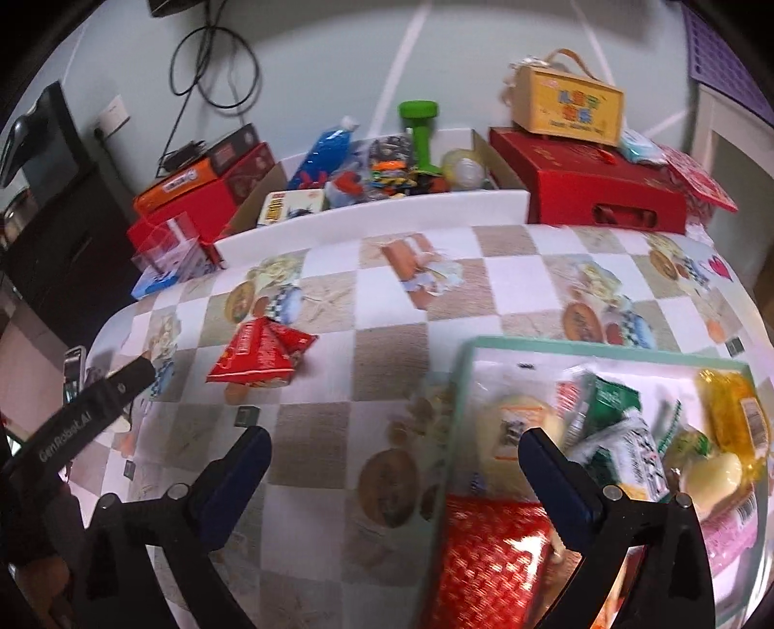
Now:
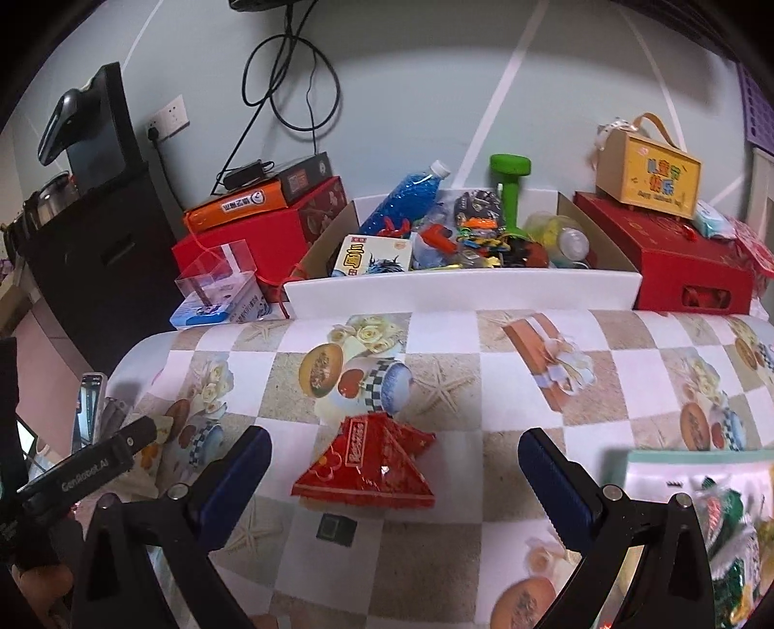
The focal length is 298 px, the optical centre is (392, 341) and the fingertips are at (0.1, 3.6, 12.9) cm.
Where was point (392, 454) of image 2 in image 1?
[267, 342]
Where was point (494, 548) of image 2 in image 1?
[360, 422]
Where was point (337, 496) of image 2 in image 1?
[232, 378]
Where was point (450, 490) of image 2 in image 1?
[326, 376]
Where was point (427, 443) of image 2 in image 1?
[308, 342]
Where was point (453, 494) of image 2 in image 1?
[328, 379]
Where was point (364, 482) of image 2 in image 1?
[249, 365]
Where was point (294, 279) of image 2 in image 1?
[222, 237]
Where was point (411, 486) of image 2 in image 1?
[278, 363]
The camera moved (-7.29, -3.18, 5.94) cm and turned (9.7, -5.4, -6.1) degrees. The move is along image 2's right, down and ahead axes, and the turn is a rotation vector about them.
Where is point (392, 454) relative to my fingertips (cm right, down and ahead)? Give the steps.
Same point in image 1: (267, 342)
Lens distortion: too large to triangulate
Estimated depth ≈ 15.0 cm
Right of the camera ≈ 0.0 cm
Down from the camera ≈ 6.0 cm
Offset = (right, down, depth) - fingertips = (0.0, 6.0, 15.0) - (0.1, 3.6, 12.9) = (-0.1, 2.4, 2.1) cm
Between the fingers? no
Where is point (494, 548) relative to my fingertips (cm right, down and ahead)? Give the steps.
Same point in image 1: (360, 422)
Lens distortion: too large to triangulate
Estimated depth ≈ 13.8 cm
Right of the camera ≈ 6.1 cm
Down from the camera ≈ 12.3 cm
Offset = (right, down, depth) - fingertips = (6.1, 12.3, 13.8) - (0.1, 3.6, 12.9) = (6.0, 8.7, 0.9) cm
Between the fingers? no
